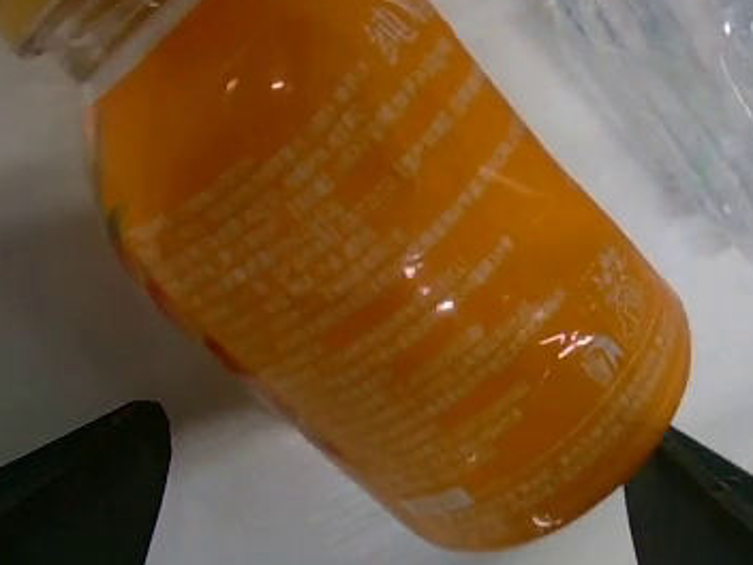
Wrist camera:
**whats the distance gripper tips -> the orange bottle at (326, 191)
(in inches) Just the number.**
2.3

